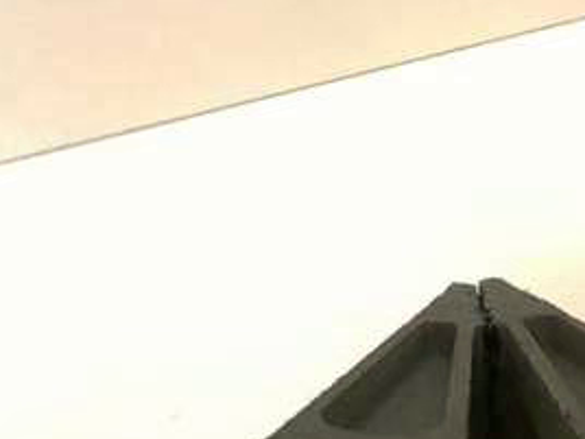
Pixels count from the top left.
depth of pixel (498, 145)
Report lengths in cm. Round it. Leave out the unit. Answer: 64
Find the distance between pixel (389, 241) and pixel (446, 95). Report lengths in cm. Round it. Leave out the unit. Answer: 14
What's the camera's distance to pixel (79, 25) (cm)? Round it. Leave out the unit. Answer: 62
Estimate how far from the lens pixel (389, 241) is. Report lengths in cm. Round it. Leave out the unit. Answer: 59
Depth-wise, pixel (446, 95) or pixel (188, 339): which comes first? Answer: pixel (188, 339)
